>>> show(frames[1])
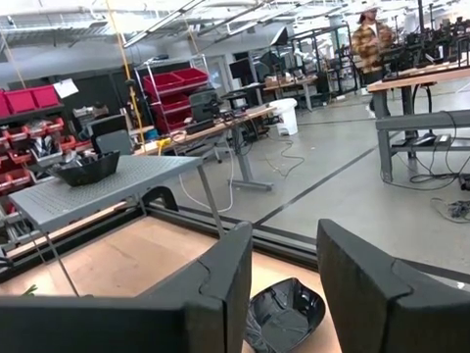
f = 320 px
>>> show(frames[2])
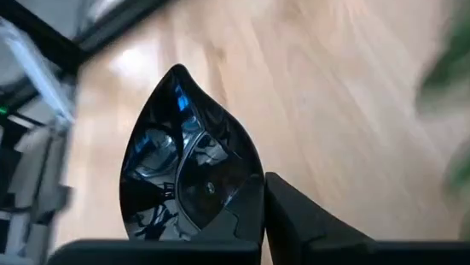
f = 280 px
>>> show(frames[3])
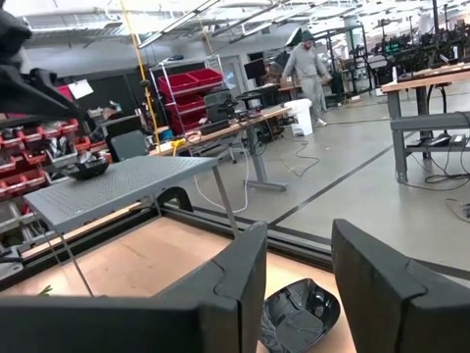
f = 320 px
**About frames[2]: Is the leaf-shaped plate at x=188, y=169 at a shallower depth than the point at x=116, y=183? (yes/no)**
Yes

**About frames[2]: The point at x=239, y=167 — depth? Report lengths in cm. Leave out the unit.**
12

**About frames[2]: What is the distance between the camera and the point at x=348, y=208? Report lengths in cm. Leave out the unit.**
17

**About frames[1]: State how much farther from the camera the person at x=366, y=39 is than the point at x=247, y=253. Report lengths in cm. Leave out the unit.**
288

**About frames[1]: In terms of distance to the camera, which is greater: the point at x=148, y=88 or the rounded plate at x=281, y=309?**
point at x=148, y=88

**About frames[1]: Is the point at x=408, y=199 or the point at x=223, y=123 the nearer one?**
point at x=408, y=199

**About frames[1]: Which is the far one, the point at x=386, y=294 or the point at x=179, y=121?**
point at x=179, y=121

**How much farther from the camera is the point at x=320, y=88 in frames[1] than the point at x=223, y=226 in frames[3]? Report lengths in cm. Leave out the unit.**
468

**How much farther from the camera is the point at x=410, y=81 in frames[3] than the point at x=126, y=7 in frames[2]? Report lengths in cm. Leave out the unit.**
158

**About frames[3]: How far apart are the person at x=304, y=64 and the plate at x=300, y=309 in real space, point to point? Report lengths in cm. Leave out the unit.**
486

